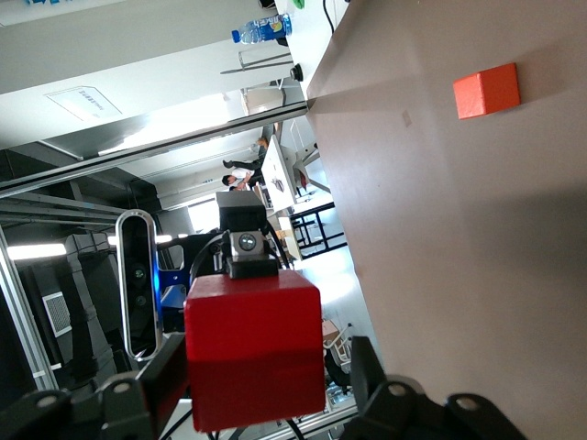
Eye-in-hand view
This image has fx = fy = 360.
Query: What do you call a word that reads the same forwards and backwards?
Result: A word that reads the same in both directions is called a palindrome.
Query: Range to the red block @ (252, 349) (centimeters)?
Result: 14.6 cm
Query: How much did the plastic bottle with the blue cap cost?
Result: I can't tell what the bottle cost from this photo.
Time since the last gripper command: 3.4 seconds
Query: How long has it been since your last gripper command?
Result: 3.4 seconds
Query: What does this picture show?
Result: It shows a sideways view from a gripper camera of red blocks and a brown surface, with a bright indoor workspace in the background.
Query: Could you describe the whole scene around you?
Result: The view is turned on its side, with a plain brown surface on the right and a reddish block resting on it. A bigger red block is near the black gripper parts at the bottom. Behind them is an indoor space with glass, metal framing, bright lights, tables and a person in the distance.
